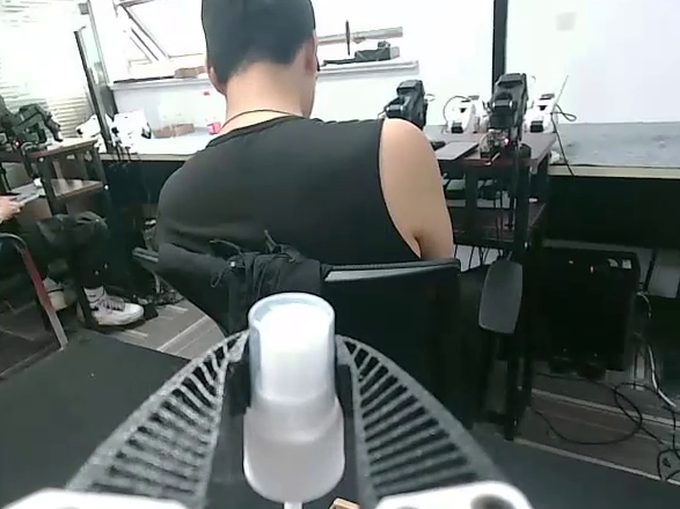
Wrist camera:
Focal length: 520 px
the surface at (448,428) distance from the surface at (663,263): 1.569 m.
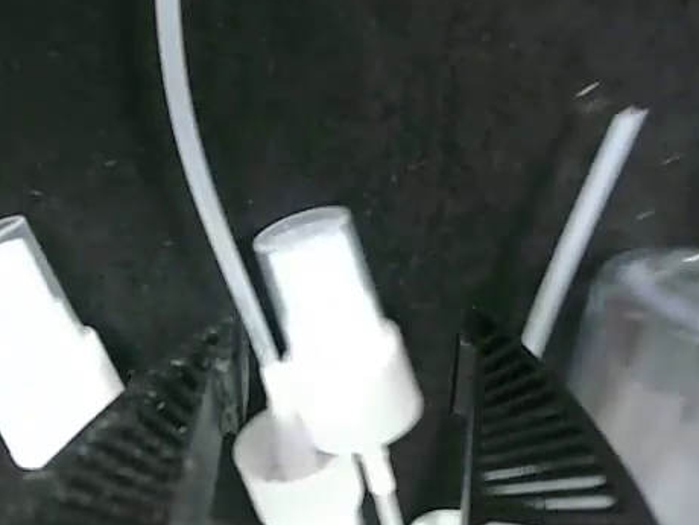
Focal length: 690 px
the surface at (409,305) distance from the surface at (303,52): 0.054 m.
